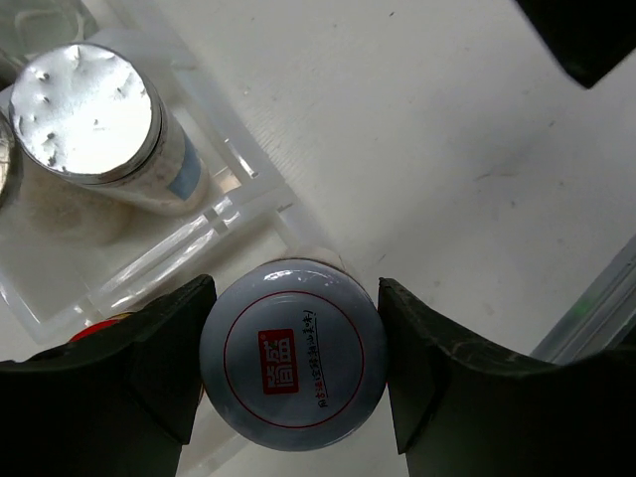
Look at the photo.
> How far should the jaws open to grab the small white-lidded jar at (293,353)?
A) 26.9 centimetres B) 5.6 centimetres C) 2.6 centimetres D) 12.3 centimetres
B
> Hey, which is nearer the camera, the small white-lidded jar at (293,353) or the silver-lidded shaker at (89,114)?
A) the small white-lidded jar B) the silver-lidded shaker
A
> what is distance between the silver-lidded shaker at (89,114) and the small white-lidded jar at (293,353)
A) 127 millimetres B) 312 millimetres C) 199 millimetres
A
